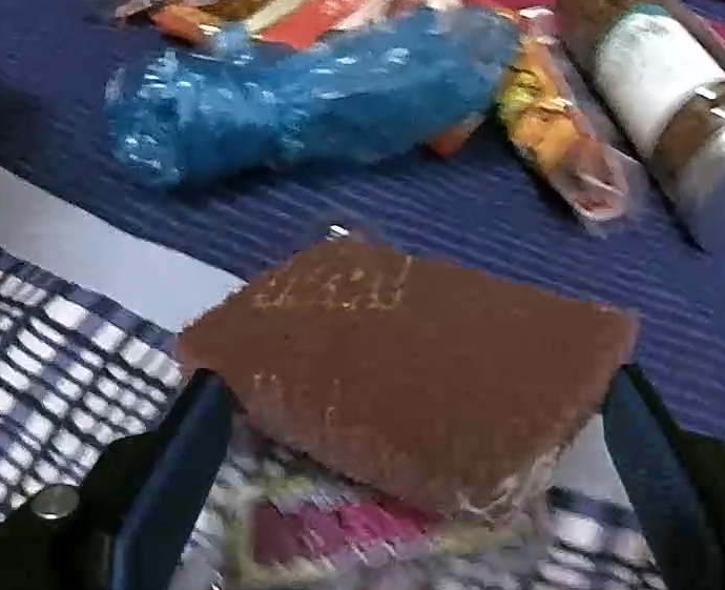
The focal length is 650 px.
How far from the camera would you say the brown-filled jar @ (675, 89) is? 0.208 m.
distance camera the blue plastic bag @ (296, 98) 0.193 m.
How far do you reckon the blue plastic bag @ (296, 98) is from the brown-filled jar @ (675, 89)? 0.136 m.
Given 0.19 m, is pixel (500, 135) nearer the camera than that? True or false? False.
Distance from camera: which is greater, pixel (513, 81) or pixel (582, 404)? Pixel (513, 81).
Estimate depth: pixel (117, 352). 0.170 m.
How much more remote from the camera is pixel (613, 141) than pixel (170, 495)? 0.154 m.
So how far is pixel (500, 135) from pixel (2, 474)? 0.210 m.
